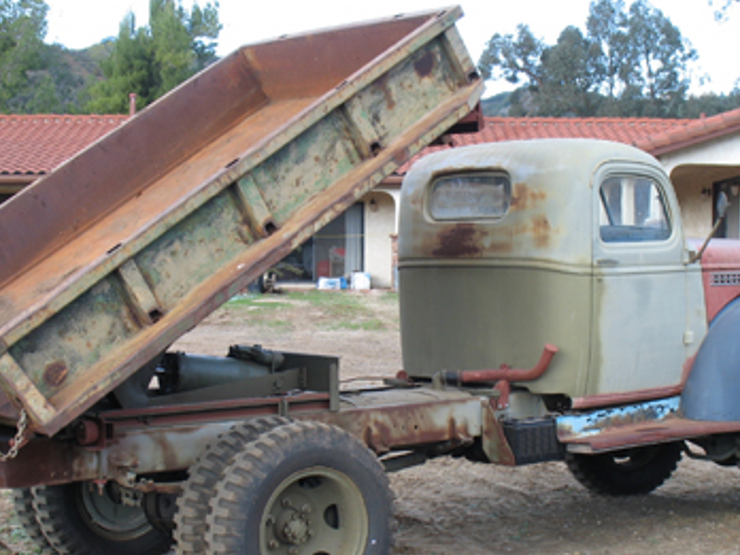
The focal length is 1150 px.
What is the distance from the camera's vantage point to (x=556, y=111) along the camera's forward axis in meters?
49.9

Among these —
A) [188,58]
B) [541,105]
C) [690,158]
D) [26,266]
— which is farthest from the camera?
[541,105]

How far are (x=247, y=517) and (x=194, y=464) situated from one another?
48 cm

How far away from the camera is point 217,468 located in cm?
511

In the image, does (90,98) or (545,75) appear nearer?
(90,98)

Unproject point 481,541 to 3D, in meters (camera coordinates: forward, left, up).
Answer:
(7.00, -0.69, -1.62)

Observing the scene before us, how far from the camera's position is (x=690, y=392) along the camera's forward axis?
6.99 meters

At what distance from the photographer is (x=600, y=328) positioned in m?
6.51

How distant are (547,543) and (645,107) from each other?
46.3 metres

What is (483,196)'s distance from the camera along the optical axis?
6794 mm

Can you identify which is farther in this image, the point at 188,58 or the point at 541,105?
the point at 541,105

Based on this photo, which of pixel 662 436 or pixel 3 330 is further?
pixel 662 436

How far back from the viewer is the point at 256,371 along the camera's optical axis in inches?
238

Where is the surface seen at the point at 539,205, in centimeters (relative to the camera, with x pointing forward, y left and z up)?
(652, -95, 40)

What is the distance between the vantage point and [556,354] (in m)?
6.49

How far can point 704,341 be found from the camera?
23.2ft

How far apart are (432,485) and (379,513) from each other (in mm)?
3248

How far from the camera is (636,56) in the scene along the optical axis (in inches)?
2066

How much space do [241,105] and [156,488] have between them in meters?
2.67

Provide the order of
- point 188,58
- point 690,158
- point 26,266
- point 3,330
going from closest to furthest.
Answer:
point 3,330 < point 26,266 < point 690,158 < point 188,58

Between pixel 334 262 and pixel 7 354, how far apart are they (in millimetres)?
21753

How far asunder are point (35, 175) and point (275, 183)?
18911 millimetres

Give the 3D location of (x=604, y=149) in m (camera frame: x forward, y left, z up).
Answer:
(6.66, -1.35, 0.73)
